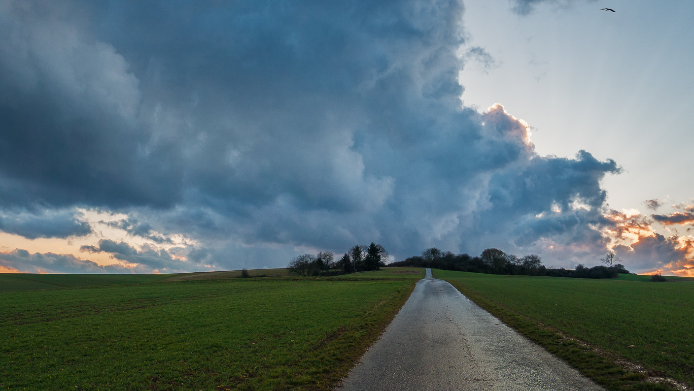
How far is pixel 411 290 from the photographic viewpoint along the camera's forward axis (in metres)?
65.2

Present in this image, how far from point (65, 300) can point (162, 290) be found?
18.2 metres

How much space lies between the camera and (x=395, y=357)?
60.4ft

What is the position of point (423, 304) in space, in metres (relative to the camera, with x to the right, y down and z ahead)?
(6.91, 10.84, 42.80)

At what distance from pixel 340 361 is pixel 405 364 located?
254cm

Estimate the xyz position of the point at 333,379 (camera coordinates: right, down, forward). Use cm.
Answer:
(-69, 630, 1440)

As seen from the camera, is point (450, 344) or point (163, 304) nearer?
point (450, 344)

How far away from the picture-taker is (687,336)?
2533 cm

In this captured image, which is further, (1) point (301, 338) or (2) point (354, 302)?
(2) point (354, 302)

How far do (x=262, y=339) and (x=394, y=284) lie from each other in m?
60.7

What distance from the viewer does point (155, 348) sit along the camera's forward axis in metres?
19.2

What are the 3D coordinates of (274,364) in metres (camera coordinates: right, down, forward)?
(-3.10, 6.77, 16.27)

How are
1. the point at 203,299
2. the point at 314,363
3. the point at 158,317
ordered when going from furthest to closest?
the point at 203,299, the point at 158,317, the point at 314,363

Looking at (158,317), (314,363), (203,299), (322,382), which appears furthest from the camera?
(203,299)

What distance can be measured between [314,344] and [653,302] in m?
44.3

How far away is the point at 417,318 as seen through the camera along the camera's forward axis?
31.9 metres

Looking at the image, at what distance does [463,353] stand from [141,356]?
14317 mm

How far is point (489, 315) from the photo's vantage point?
3473cm

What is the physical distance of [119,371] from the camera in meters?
14.9

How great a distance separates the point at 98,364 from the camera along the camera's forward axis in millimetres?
15875

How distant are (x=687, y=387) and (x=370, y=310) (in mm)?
22457

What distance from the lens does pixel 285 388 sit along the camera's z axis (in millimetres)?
13080

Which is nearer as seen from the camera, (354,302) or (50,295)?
(354,302)
